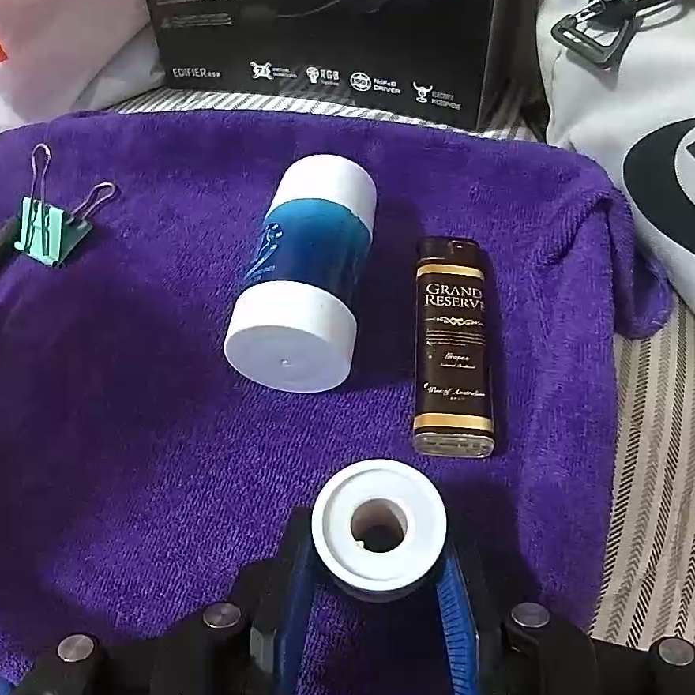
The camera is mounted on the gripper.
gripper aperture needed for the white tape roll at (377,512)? About 29 mm, judging by the image.
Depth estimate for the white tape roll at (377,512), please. Around 107 mm.
